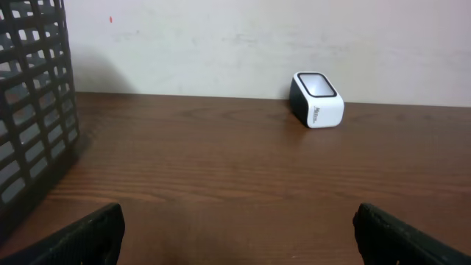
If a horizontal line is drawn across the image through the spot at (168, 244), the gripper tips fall above it.
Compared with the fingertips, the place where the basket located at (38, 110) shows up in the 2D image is higher.
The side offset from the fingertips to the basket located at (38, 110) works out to 21.1 centimeters to the left.
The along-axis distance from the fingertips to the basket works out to 16.5 centimeters.
